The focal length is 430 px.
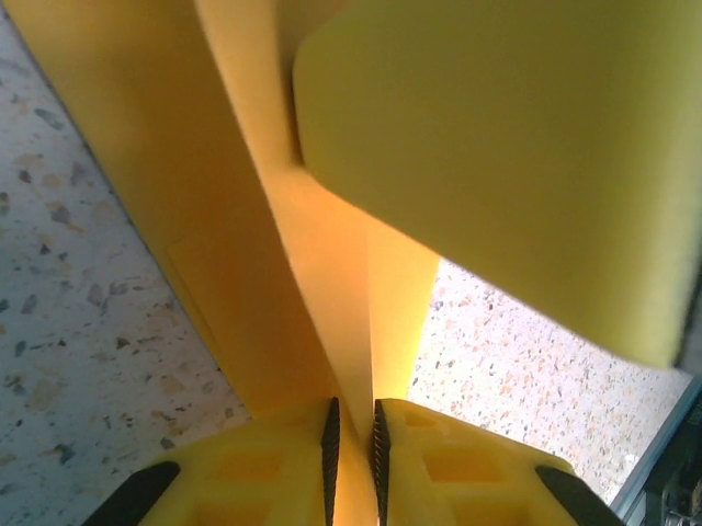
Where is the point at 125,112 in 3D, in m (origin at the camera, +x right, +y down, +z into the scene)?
(-0.034, -0.023, 0.064)

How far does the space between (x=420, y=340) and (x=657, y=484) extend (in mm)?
277

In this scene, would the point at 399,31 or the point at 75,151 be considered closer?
the point at 399,31

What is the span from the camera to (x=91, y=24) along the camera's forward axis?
5.9cm

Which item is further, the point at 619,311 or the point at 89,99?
the point at 89,99

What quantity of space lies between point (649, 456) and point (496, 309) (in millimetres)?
233

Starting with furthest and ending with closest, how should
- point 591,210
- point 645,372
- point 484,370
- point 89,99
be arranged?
point 645,372 > point 484,370 > point 89,99 > point 591,210

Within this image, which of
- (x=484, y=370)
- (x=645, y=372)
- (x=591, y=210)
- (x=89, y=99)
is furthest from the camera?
(x=645, y=372)

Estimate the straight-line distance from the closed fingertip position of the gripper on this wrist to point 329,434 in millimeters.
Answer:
20

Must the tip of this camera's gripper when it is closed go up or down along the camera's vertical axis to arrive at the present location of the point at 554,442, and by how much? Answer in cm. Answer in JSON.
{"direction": "down", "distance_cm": 4.7}

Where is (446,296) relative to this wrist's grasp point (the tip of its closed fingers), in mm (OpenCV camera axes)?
(28, -24, 38)

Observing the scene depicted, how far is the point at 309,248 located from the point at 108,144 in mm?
36

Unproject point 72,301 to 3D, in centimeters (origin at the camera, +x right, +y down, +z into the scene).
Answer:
(-4.6, 0.7, 7.1)

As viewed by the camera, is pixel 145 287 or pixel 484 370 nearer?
pixel 145 287

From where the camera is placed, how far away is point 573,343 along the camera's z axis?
190 millimetres

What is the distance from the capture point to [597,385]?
21.4cm

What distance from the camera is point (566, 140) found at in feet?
0.087

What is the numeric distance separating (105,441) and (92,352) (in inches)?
0.67

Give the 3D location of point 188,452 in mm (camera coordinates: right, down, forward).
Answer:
(-25, 29, 65)

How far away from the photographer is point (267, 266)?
70 mm

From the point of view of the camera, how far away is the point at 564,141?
0.027 meters

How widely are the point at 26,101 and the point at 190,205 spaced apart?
2.8 cm

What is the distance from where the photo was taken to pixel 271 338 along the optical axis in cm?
7.9

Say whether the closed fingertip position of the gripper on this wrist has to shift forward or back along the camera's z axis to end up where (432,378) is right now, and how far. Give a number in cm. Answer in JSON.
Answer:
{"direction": "forward", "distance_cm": 3.9}

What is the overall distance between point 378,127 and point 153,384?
0.223ft

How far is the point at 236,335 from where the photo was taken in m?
0.082

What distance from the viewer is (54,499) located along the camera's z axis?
0.073 meters
